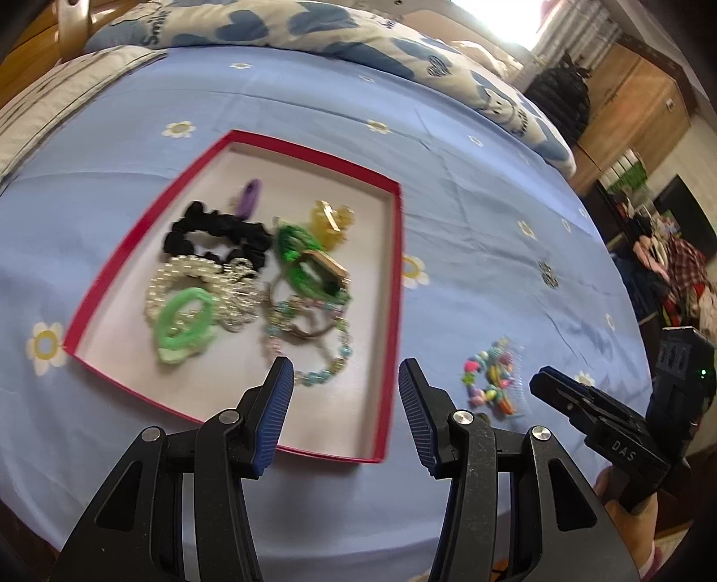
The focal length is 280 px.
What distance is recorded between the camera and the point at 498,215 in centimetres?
40.6

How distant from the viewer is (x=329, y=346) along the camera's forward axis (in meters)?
0.20

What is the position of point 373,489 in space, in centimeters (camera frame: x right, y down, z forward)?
(1.8, 12.8, 14.9)

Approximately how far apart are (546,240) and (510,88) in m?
0.90

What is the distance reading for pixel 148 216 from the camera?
0.565 feet

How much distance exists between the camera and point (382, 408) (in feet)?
0.56

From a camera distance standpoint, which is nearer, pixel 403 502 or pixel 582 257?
pixel 403 502

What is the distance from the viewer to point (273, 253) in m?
0.22

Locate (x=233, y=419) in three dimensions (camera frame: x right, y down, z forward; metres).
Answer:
(-0.034, 0.038, 0.073)

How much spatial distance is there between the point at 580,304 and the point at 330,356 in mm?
493

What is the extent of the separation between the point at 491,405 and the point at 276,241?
0.789ft

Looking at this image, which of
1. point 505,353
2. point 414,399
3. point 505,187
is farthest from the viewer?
point 505,187

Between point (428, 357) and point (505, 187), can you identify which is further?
point (505, 187)

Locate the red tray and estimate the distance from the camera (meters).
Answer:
[395,278], 0.230 meters

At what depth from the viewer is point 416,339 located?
22.6 cm

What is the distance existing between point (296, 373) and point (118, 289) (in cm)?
15.0

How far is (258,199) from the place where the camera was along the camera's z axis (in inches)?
9.85

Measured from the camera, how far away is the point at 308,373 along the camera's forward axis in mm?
179

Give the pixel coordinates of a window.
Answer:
(501,17)
